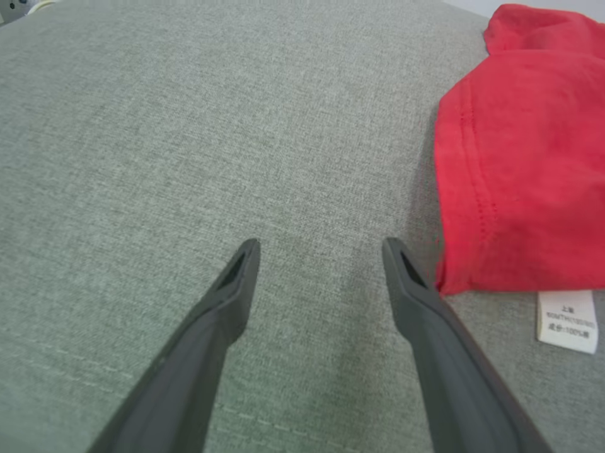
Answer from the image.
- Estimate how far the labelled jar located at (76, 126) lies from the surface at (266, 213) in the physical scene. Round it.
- I'd need a view that shows the labelled jar, and this one doesn't.
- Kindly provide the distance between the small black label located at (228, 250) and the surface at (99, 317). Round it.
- I don't see a small black label.
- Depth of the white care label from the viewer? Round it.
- 12 centimeters
